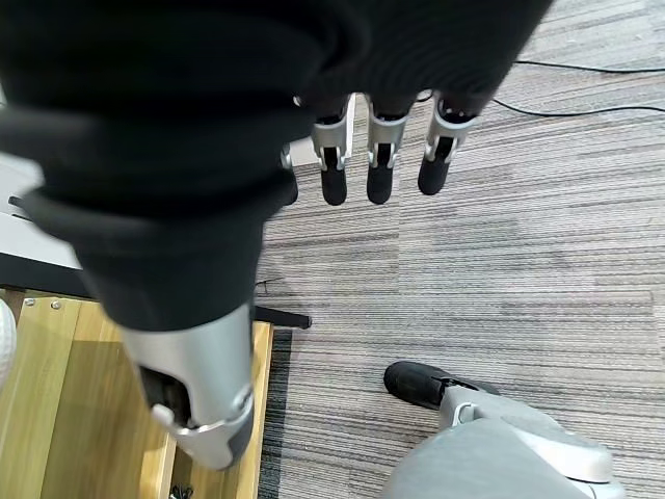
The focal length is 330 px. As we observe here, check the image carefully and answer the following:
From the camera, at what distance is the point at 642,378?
1.503 feet

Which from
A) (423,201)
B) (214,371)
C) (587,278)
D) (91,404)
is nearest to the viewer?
(214,371)

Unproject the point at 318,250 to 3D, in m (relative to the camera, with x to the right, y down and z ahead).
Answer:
(0.003, -0.036, 0.700)

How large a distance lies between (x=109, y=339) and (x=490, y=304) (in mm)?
576

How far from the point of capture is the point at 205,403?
6.4 cm

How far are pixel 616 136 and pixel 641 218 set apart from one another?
15.0cm

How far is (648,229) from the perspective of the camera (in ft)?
1.640

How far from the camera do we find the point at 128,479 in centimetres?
37.0

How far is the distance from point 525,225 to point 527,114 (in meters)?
0.219

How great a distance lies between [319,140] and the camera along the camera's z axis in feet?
0.443

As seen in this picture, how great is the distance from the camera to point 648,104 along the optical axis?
1.763ft

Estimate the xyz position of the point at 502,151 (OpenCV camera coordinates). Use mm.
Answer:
(344, -215, 610)

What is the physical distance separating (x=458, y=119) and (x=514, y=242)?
1.707ft

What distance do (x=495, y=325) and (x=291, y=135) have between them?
22.97 inches

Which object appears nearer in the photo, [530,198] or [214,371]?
[214,371]

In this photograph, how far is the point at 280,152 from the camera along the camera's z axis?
0.185ft

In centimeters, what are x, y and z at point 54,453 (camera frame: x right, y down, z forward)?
(-33.1, 23.5, 41.0)

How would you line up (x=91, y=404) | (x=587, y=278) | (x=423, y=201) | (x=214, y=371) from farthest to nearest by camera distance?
(x=423, y=201) > (x=587, y=278) > (x=91, y=404) > (x=214, y=371)

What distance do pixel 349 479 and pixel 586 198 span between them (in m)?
0.618

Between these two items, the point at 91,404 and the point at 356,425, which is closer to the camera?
the point at 91,404

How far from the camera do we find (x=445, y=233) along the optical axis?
61.0 cm

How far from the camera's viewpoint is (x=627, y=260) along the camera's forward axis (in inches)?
19.73

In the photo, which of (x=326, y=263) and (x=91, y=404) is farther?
(x=326, y=263)
